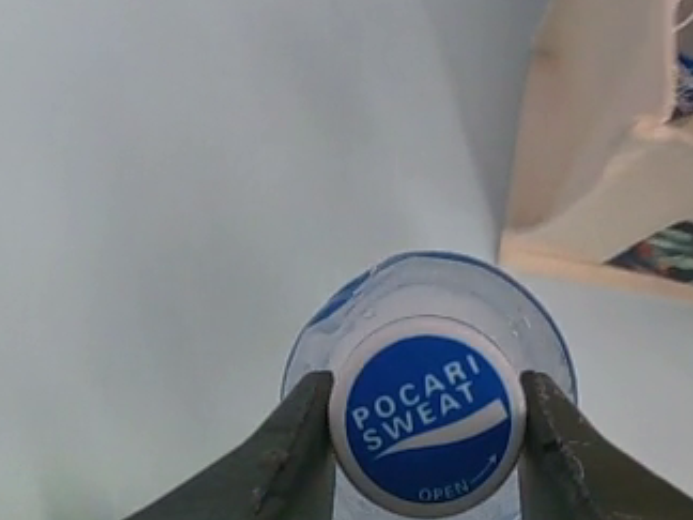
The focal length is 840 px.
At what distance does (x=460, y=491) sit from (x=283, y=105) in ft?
1.33

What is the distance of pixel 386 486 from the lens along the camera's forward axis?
0.13 m

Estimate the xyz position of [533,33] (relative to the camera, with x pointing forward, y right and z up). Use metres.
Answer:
(0.507, 0.115, 0.139)

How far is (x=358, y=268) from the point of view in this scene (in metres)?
0.49

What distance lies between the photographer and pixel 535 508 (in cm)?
11.1

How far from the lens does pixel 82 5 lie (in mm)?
522

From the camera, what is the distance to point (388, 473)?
12.6 cm

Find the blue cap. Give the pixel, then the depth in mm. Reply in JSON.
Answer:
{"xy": [428, 433], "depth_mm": 126}

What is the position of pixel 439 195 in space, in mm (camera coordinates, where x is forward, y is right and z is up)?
(492, 56, 38)

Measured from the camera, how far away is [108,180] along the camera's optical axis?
0.50m

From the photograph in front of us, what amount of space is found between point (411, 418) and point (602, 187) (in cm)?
20.5

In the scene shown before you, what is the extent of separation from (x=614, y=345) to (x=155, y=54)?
0.32 m

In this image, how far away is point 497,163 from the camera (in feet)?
1.62

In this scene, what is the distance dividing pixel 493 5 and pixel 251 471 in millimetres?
462

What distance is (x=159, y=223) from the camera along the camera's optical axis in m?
0.50
